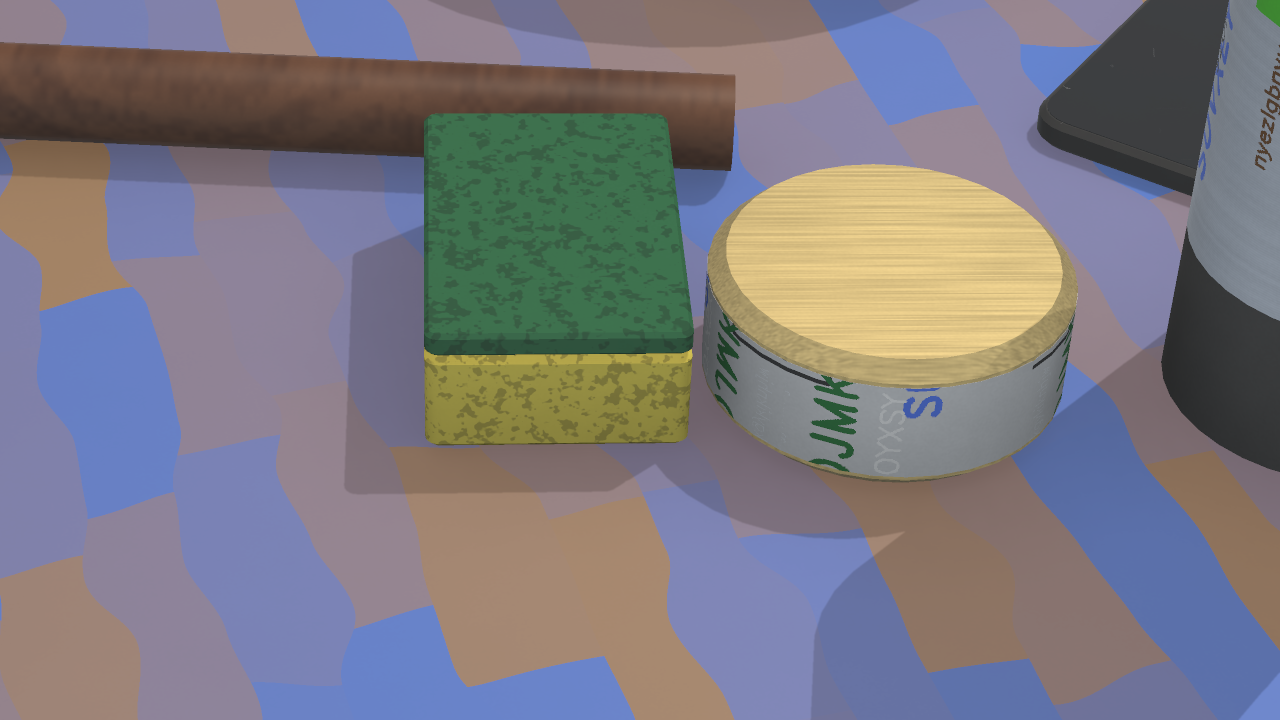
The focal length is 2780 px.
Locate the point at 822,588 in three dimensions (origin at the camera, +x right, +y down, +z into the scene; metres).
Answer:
(0.039, 0.049, 0.597)

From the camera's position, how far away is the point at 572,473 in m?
0.62

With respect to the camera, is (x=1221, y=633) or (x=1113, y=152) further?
(x=1113, y=152)

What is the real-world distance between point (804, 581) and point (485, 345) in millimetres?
87

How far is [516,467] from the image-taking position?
625mm

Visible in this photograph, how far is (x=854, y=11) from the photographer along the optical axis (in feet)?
2.60

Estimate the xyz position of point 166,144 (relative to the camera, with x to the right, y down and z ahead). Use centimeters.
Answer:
(-12.2, -5.6, 71.6)

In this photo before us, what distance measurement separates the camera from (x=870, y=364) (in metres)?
0.60

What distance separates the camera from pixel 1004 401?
615 mm

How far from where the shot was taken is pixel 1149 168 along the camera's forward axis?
0.72 metres

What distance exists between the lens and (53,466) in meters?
0.62

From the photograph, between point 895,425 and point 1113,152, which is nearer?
point 895,425

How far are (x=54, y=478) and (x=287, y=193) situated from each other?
0.400 ft

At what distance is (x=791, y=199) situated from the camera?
652 millimetres

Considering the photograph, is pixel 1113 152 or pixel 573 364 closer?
pixel 573 364

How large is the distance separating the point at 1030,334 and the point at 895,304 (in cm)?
3.1

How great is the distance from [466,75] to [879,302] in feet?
0.47
